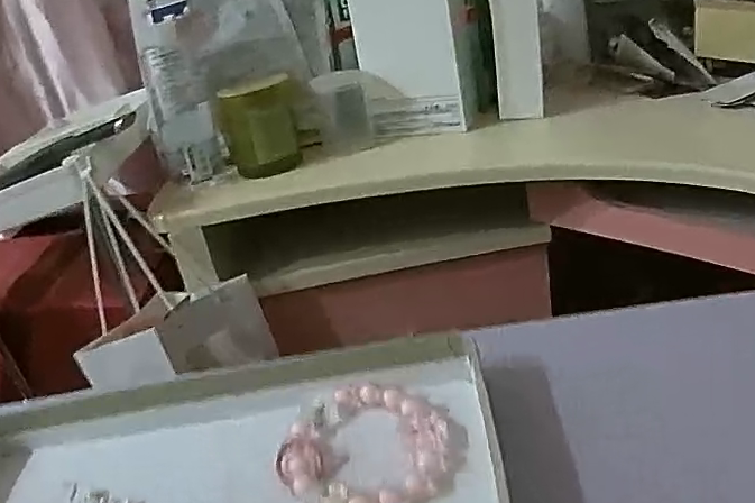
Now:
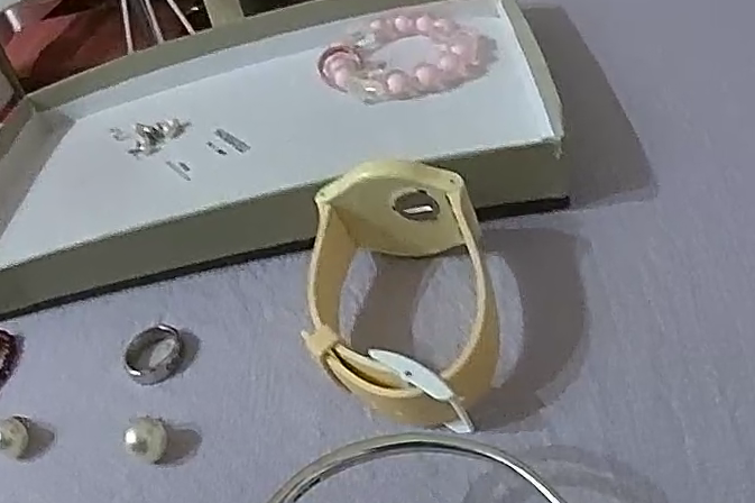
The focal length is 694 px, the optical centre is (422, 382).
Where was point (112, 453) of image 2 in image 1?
out of view
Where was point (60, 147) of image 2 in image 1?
[15, 492]
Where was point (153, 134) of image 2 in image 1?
out of view
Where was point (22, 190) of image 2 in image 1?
out of view
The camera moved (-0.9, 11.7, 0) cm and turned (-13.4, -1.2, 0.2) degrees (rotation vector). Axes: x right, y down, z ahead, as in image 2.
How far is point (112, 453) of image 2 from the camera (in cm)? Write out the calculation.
In image 1: out of view, so can't triangulate
Estimated depth ≈ 19.7 cm
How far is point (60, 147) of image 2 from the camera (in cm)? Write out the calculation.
In image 1: (15, 492)
Lens distortion: too large to triangulate
Estimated depth ≈ 34.8 cm
